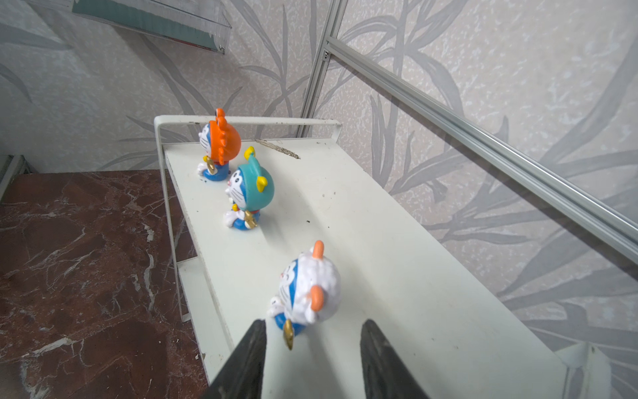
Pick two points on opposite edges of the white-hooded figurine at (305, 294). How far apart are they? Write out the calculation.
Actual size: about 2.6 cm
Edge pixels: (285, 270), (325, 319)
Size in pixels = sqrt((325 - 285)^2 + (319 - 270)^2) = 63 px
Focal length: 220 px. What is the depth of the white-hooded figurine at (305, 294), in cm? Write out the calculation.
Distance = focal length * actual size / size in pixels = 220 * 2.6 / 63 = 9.1 cm
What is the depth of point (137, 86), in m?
0.55
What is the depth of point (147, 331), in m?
0.37
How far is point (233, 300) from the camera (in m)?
0.12
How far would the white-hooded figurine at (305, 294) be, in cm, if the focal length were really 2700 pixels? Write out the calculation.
Distance = focal length * actual size / size in pixels = 2700 * 2.6 / 63 = 111.4 cm
